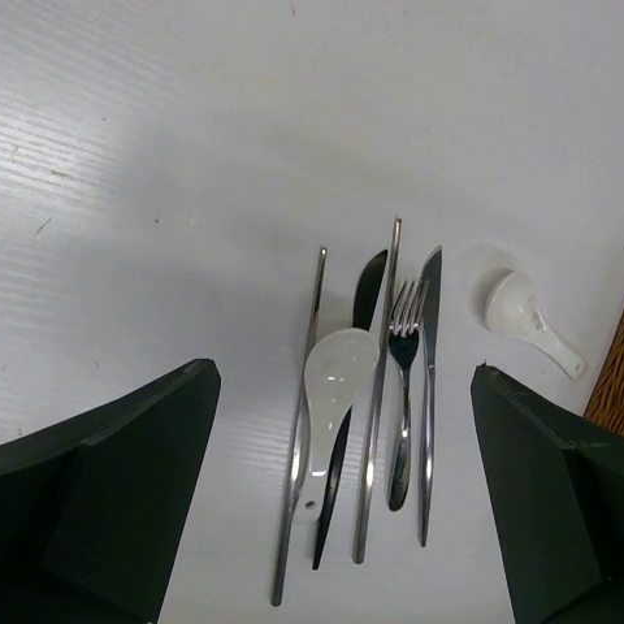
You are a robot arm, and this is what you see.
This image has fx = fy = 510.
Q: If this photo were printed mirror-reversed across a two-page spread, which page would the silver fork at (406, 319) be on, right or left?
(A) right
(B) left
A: (B) left
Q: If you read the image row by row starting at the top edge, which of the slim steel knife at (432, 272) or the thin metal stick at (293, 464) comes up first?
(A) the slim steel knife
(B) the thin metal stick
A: (A) the slim steel knife
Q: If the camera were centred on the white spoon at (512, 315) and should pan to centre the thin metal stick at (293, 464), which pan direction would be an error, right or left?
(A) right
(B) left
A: (A) right
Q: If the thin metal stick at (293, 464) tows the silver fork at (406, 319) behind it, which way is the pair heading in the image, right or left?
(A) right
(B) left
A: (B) left
